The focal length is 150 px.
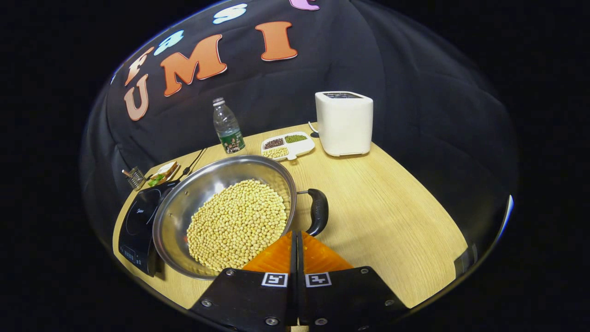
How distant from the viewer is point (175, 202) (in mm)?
222

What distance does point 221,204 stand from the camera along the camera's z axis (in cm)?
25.7

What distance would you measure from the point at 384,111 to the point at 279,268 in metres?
0.854

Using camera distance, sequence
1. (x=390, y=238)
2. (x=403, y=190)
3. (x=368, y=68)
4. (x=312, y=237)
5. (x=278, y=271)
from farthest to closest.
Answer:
(x=368, y=68) → (x=403, y=190) → (x=390, y=238) → (x=312, y=237) → (x=278, y=271)

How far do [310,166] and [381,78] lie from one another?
70.1cm

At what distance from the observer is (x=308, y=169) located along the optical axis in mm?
336

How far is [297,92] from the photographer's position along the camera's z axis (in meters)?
0.591

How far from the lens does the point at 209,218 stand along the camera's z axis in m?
0.229

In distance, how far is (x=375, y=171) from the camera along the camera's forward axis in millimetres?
286

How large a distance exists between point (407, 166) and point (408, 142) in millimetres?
148

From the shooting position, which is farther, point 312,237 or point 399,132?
point 399,132

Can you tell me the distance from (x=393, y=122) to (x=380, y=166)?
51.2cm

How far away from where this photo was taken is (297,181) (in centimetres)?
30.6

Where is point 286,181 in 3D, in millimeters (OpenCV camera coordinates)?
(-14, 20, 222)

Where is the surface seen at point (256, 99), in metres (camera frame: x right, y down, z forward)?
(-0.174, -0.362, 0.581)

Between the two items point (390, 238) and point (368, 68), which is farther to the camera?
point (368, 68)

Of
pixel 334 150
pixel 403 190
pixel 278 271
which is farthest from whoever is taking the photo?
pixel 334 150

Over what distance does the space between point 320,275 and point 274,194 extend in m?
0.205

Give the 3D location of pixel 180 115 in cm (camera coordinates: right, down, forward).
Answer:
(-57.3, -30.8, 51.7)

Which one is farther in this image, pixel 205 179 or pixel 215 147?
pixel 215 147

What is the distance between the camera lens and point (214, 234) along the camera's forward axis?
0.200m

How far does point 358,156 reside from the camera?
0.345 m

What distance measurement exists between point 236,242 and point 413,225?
27.8cm
